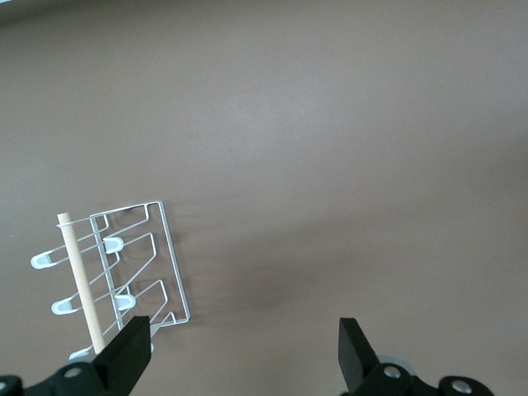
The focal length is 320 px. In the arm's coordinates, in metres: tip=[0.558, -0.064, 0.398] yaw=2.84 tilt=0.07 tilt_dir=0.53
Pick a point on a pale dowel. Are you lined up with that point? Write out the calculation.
Pale dowel: pixel (68, 234)
Going straight down, the gripper lands at: (271, 205)
Error right in the picture: about -0.254 m
Error up in the picture: about -0.009 m
Picture right, in the arm's axes = (cos(yaw), sin(yaw)) = (cos(2.84), sin(2.84)) = (-0.955, 0.297)
Picture up, in the arm's axes = (-sin(yaw), cos(yaw)) = (-0.297, -0.955)
Move = error right * picture right + error up * picture up = -0.254 * (-0.955, 0.297) + (-0.009) * (-0.297, -0.955) = (0.245, -0.067) m
New position = tip + move = (0.558, -0.064) + (0.245, -0.067) = (0.803, -0.131) m
Distance to move = sqrt(0.245^2 + (-0.067)^2) = 0.254 m
Lined up (within 0.02 m)? 0.254 >= 0.02, so no
